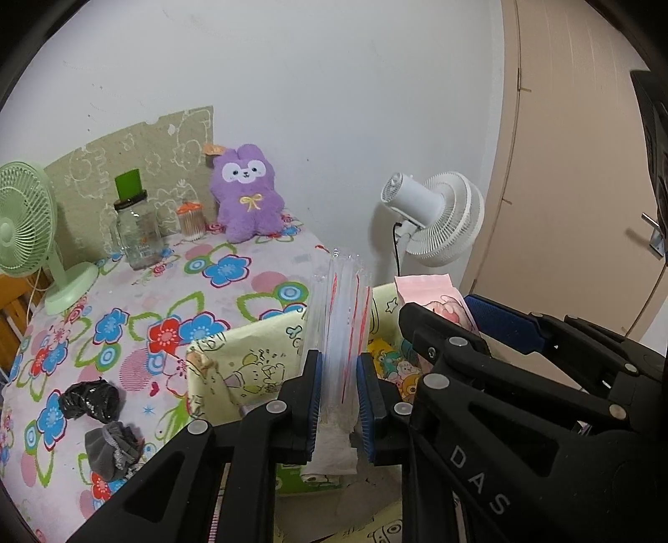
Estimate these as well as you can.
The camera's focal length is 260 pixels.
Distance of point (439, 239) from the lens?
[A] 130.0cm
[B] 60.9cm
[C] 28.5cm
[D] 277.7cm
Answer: B
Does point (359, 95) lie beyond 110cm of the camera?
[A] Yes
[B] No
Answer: B
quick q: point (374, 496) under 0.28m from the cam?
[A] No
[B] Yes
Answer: B
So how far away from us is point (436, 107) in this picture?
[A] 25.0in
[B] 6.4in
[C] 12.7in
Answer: A
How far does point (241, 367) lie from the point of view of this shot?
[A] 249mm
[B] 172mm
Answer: B
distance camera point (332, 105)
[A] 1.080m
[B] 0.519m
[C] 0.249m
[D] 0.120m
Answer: B
